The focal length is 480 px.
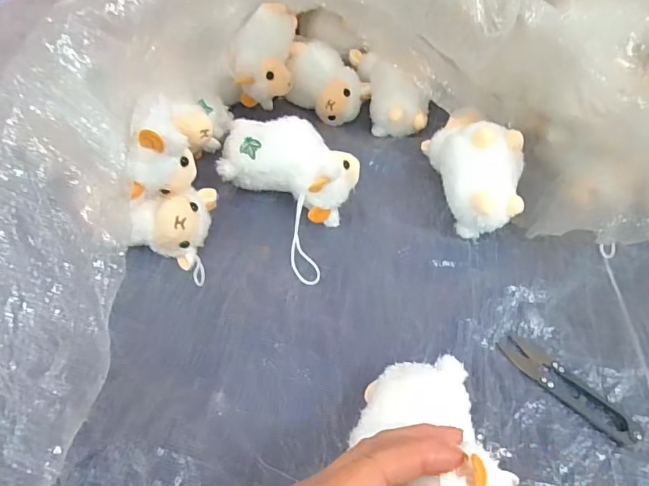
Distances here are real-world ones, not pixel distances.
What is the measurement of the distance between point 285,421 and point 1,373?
16.8 centimetres

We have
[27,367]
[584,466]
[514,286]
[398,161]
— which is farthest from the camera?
[398,161]

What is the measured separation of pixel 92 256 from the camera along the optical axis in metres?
0.30

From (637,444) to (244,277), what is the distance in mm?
303

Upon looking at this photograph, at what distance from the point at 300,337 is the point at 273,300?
0.129 ft

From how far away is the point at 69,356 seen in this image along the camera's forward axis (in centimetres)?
28.0

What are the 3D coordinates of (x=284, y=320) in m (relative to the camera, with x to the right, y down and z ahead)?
(-0.030, 0.059, 0.369)

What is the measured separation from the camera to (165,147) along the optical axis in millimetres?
347

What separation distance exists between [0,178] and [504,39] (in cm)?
34.8

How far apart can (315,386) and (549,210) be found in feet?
0.85

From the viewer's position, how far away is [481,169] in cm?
37.9

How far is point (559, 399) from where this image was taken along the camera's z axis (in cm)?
33.1

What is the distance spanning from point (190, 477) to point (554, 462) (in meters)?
0.23

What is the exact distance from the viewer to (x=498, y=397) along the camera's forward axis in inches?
13.15

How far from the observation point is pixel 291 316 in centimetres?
37.1

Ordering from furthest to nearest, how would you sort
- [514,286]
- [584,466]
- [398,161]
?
[398,161]
[514,286]
[584,466]

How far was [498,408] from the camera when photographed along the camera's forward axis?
0.33 m

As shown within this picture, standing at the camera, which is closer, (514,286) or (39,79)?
(39,79)

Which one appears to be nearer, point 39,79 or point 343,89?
point 39,79

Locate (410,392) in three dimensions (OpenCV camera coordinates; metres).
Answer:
(0.051, 0.088, 0.282)

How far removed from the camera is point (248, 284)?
38.8cm

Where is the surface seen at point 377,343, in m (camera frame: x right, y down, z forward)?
(0.040, 0.075, 0.357)

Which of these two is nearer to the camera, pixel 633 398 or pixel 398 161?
pixel 633 398
